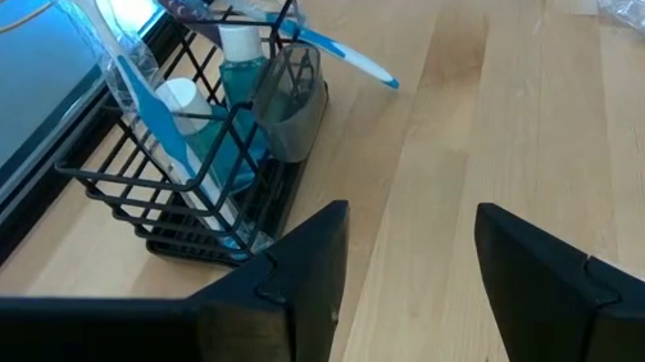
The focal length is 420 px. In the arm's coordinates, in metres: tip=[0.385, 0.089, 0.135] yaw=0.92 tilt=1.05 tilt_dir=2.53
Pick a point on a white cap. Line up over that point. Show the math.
White cap: at (240, 41)
Spot straight below the gripper: (416, 356)
Gap right in the picture: about -0.092 m
Gap up in the picture: about 0.149 m
Picture right, in the arm's axes = (cos(yaw), sin(yaw)) = (cos(0.92), sin(0.92)) = (0.606, 0.796)
Picture up, in the arm's axes = (-sin(yaw), cos(yaw)) = (-0.796, 0.606)
Move = gap right * picture right + gap up * picture up = -0.092 * (0.606, 0.796) + 0.149 * (-0.796, 0.606) = (-0.174, 0.017) m
Target = tip + move = (0.385, 0.089) + (-0.174, 0.017) = (0.211, 0.106) m
Distance to move = sqrt((-0.174)^2 + 0.017^2) = 0.175 m
Lined up to begin with (within 0.02 m)? 0.175 >= 0.02, so no
